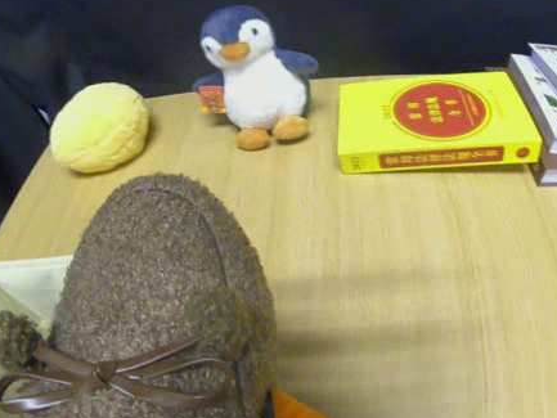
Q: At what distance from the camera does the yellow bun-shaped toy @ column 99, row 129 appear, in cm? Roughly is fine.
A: Roughly 58 centimeters.
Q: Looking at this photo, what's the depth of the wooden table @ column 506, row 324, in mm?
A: I'd estimate 378 millimeters.
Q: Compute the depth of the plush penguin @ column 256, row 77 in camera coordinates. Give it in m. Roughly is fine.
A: It's about 0.57 meters away.
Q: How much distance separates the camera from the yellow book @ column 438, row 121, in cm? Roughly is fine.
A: Approximately 52 centimeters.
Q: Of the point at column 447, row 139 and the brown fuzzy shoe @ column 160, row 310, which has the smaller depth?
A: The brown fuzzy shoe @ column 160, row 310, I think.
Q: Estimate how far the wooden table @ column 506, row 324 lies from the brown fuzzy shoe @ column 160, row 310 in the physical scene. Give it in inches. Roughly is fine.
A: Roughly 15 inches.
